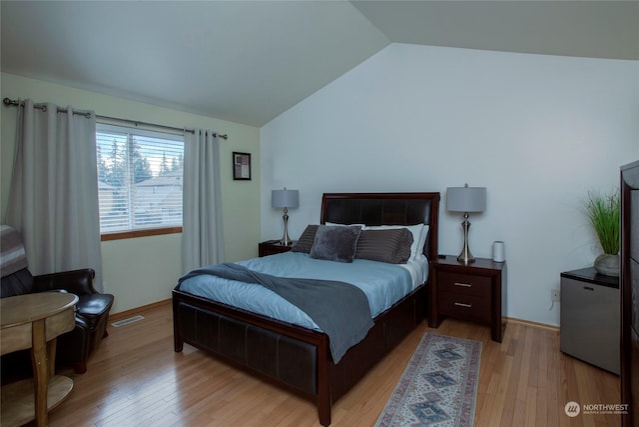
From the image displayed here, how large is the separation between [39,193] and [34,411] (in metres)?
1.91

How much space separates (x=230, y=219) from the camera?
4.67 metres

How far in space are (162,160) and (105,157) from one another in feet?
2.03

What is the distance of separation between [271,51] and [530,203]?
2.93 metres

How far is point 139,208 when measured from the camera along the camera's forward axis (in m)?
3.76

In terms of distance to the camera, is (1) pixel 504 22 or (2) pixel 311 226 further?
(2) pixel 311 226

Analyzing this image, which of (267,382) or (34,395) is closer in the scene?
(34,395)

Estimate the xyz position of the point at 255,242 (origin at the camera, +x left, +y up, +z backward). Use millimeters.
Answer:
(986, -443, -5121)

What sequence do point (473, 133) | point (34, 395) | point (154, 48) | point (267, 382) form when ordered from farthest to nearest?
point (473, 133) → point (154, 48) → point (267, 382) → point (34, 395)

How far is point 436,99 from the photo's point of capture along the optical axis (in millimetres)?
3613

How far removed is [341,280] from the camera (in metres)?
2.50

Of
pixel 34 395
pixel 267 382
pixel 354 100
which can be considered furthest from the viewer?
pixel 354 100

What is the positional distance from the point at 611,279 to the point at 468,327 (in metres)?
1.23

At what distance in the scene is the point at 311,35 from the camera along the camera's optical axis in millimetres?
3289

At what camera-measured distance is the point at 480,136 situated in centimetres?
339

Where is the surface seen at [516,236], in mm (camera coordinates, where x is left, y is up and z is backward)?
(-1918, -223, -3252)

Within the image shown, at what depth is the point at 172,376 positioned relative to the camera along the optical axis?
243 centimetres

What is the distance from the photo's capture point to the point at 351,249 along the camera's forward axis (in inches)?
127

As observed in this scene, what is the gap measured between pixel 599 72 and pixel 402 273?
237 centimetres

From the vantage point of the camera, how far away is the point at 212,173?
165 inches

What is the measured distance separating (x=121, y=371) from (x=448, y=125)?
3710 mm

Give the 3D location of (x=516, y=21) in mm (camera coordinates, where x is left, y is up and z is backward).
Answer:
(-1479, 1438, -2508)

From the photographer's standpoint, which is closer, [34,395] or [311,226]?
[34,395]
